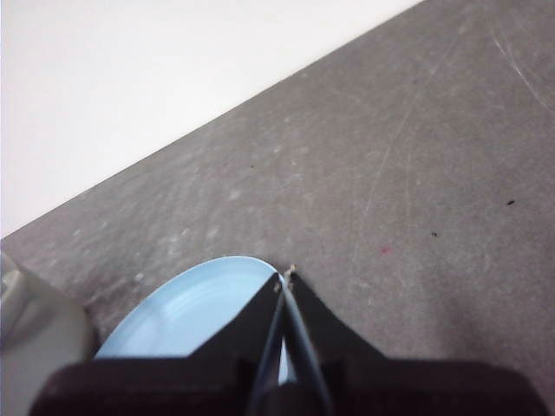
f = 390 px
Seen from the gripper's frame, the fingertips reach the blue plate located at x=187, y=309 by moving 8.6 centimeters to the left, 14.1 centimeters down and 17.9 centimeters forward.
